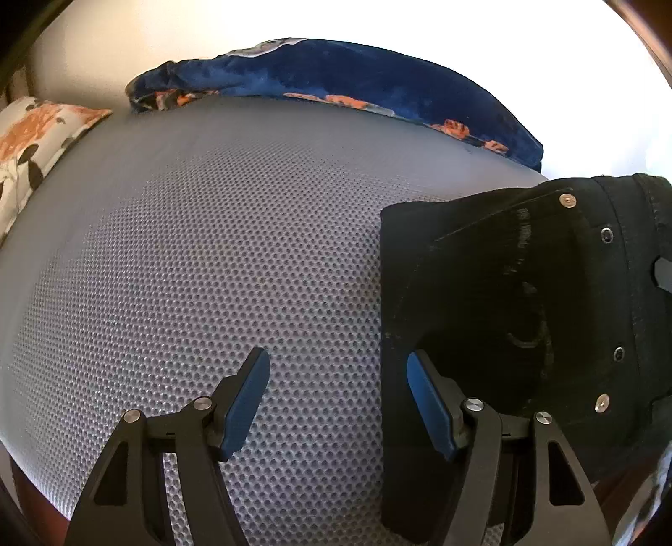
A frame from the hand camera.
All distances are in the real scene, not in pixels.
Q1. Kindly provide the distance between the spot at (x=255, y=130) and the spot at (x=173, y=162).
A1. roughly 11.3 cm

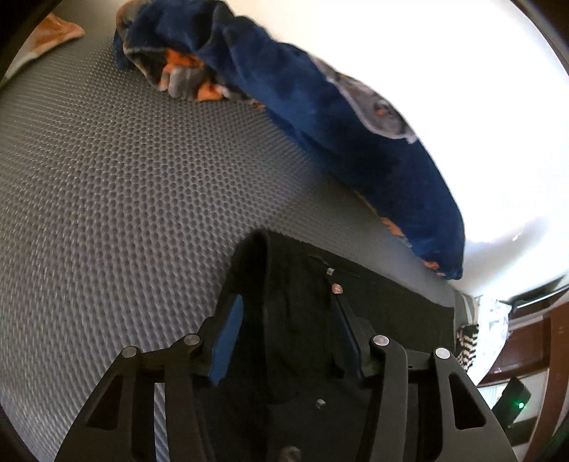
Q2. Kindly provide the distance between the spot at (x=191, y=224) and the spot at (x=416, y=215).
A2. roughly 28.1 cm

